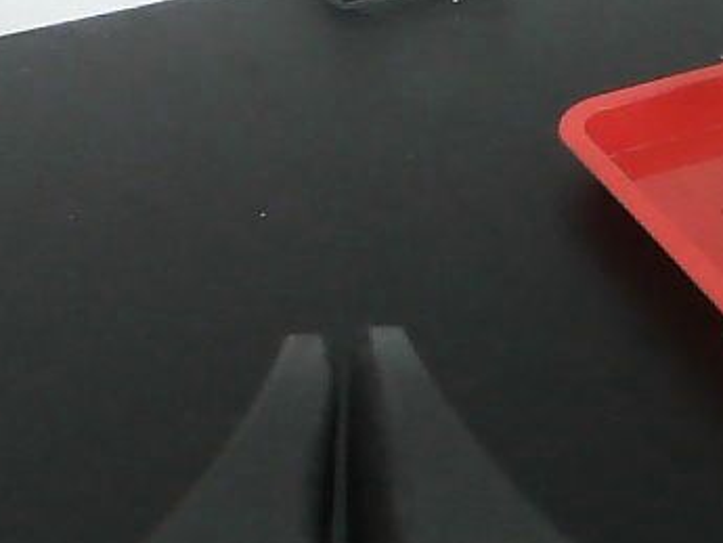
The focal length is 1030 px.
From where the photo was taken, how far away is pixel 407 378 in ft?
0.36

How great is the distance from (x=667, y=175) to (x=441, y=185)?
0.13 metres

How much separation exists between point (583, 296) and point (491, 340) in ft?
0.18

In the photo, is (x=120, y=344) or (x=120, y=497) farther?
(x=120, y=344)

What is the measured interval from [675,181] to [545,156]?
0.08 metres

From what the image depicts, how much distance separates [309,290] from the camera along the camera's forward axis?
55.0 cm

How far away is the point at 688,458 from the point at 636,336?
0.07 meters

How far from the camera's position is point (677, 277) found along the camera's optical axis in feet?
1.70

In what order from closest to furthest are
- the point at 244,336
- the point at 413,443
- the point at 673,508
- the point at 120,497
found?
the point at 413,443 < the point at 673,508 < the point at 120,497 < the point at 244,336

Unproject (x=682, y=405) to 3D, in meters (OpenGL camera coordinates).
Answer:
(0.137, -0.057, -0.457)

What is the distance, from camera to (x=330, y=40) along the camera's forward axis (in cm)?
78.0

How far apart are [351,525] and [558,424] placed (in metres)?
0.35

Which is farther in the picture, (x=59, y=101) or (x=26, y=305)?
(x=59, y=101)

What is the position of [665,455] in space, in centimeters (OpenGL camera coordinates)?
(12.4, -7.4, -43.9)

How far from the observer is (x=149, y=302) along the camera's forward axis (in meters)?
0.56

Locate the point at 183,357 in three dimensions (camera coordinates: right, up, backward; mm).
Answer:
(-88, -42, -522)

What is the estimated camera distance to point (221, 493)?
0.279ft

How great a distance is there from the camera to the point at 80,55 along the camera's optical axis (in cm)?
81.2

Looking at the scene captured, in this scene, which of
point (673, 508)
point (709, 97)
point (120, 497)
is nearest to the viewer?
point (673, 508)

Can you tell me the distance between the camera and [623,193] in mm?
527

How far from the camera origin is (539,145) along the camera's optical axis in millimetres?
629

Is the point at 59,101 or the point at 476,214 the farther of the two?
the point at 59,101

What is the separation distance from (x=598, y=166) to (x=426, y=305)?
0.392ft
